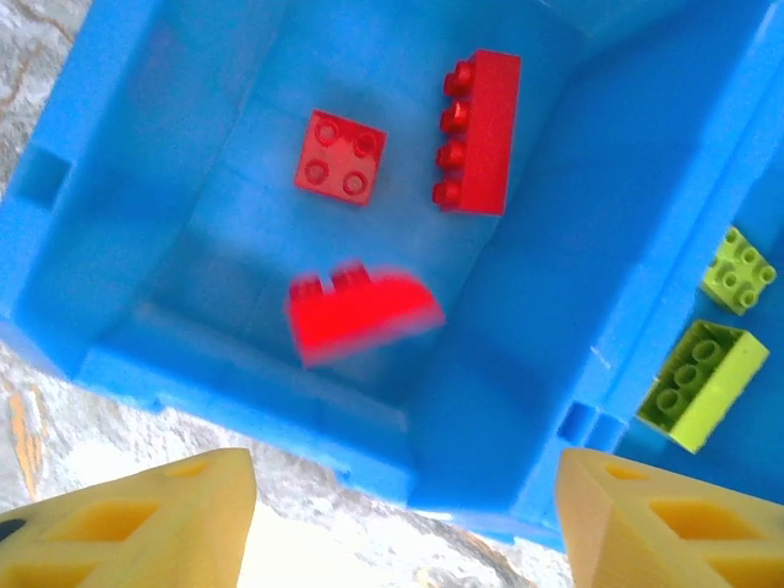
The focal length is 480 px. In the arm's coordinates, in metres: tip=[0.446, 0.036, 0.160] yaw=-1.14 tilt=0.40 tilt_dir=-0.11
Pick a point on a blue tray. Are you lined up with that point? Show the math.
Blue tray: at (159, 229)
Where the gripper would land: (342, 338)
Error right in the picture ≈ -0.070 m
Error up in the picture ≈ 0.050 m
Picture right, in the arm's axes = (cos(yaw), sin(yaw)) = (cos(-1.14), sin(-1.14)) = (0.418, -0.909)
Picture up, in the arm's axes = (-sin(yaw), cos(yaw)) = (0.909, 0.418)
Move = error right × picture right + error up × picture up = -0.070 × (0.418, -0.909) + 0.050 × (0.909, 0.418) = (0.016, 0.085) m
Goal = tip + move = (0.446, 0.036) + (0.016, 0.085) = (0.462, 0.121) m
Length of the move = √(0.016² + 0.085²) = 0.086 m
Lined up (within 0.02 m)? 0.086 ≥ 0.02, so no
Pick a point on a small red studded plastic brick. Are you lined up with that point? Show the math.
Small red studded plastic brick: at (341, 150)
Where the gripper would land: (342, 338)
Error right in the picture ≈ -0.002 m
Error up in the picture ≈ 0.082 m
Picture right, in the arm's axes = (cos(yaw), sin(yaw)) = (cos(-1.14), sin(-1.14)) = (0.418, -0.909)
Picture up, in the arm's axes = (-sin(yaw), cos(yaw)) = (0.909, 0.418)
Move = error right × picture right + error up × picture up = -0.002 × (0.418, -0.909) + 0.082 × (0.909, 0.418) = (0.074, 0.036) m
Goal = tip + move = (0.446, 0.036) + (0.074, 0.036) = (0.520, 0.072) m
Length of the move = √(0.074² + 0.036²) = 0.082 m
Lined up (within 0.02 m)? 0.082 ≥ 0.02, so no
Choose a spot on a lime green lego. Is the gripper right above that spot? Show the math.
Lime green lego: at (714, 361)
Where the gripper would land: (342, 338)
Error right in the picture ≈ 0.184 m
Error up in the picture ≈ -0.015 m
Picture right, in the arm's axes = (cos(yaw), sin(yaw)) = (cos(-1.14), sin(-1.14)) = (0.418, -0.909)
Picture up, in the arm's axes = (-sin(yaw), cos(yaw)) = (0.909, 0.418)
Move = error right × picture right + error up × picture up = 0.184 × (0.418, -0.909) + (-0.015) × (0.909, 0.418) = (0.063, -0.174) m
Goal = tip + move = (0.446, 0.036) + (0.063, -0.174) = (0.509, -0.138) m
Length of the move = √(0.063² + (-0.174)²) = 0.185 m
Lined up (within 0.02 m)? 0.185 ≥ 0.02, so no
